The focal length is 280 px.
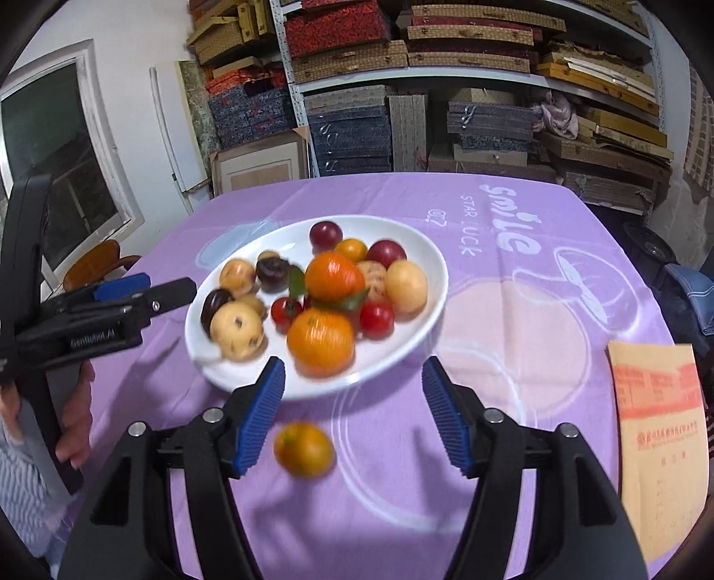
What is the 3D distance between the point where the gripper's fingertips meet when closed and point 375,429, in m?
0.076

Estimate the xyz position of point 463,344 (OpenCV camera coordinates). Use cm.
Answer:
(9.3, 4.3, 21.6)

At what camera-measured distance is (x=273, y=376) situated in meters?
0.103

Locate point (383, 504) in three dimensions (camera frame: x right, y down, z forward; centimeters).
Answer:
(1.9, 13.2, 13.3)

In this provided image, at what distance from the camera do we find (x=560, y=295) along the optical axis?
9.11 inches

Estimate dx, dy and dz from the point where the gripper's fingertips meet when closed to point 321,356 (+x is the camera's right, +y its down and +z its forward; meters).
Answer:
(-0.022, 0.006, 0.050)

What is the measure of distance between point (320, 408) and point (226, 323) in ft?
0.333

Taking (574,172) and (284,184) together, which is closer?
(284,184)

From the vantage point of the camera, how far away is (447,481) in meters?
0.137

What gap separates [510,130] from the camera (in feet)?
2.940

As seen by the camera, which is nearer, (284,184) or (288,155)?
(284,184)

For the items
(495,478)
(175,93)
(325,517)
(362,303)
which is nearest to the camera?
(495,478)

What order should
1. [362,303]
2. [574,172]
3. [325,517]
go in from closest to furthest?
1. [325,517]
2. [362,303]
3. [574,172]

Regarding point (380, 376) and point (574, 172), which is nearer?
point (380, 376)

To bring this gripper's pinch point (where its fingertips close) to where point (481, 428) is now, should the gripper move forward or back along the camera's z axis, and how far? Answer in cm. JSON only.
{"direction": "back", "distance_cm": 5.8}

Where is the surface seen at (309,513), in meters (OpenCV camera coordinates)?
(-0.028, 0.142, 0.133)

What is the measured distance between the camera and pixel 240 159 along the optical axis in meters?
1.268

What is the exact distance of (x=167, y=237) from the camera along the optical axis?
0.562m

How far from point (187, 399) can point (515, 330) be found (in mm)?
309

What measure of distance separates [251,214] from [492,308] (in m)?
0.479

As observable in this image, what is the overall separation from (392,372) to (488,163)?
46.27 inches

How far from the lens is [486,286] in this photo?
26.2cm

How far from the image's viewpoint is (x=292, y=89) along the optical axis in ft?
3.421

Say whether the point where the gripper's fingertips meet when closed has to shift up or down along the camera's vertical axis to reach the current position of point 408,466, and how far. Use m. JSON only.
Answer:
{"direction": "down", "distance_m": 0.077}

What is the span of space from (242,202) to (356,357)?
1.853 feet

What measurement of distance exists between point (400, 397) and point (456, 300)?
11.6cm

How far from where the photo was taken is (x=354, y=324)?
8.36 inches
